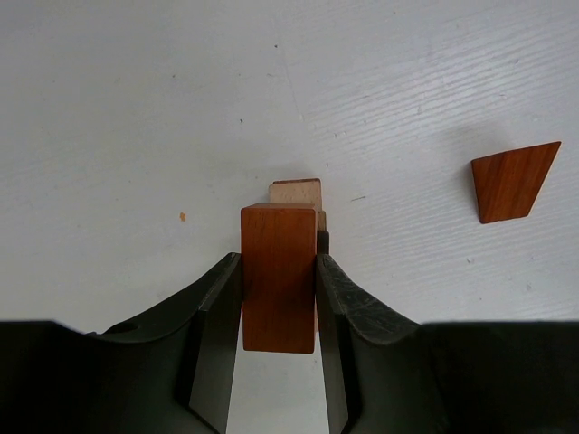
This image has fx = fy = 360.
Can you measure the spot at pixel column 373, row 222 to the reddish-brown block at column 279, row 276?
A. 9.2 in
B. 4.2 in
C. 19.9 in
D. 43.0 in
B. 4.2 in
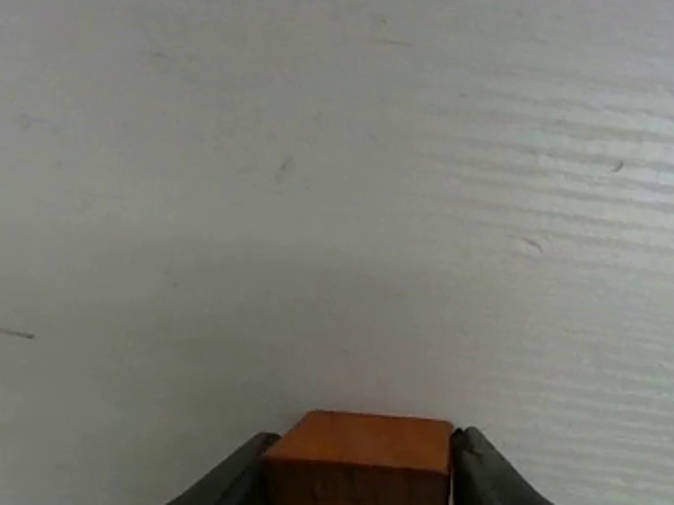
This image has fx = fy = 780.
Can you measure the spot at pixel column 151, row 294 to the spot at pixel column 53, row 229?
1.0 in
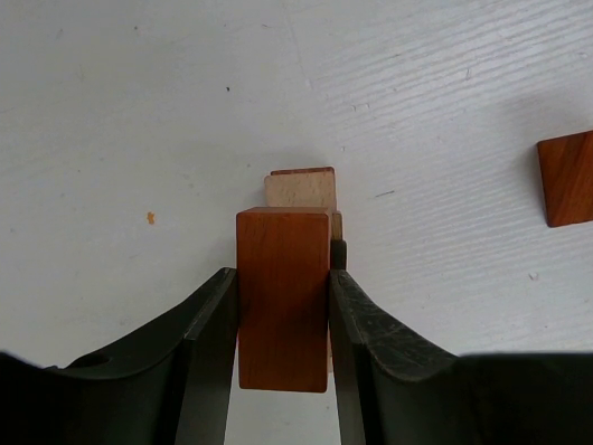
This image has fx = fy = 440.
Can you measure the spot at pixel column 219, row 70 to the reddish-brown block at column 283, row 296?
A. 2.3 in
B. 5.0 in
B. 5.0 in
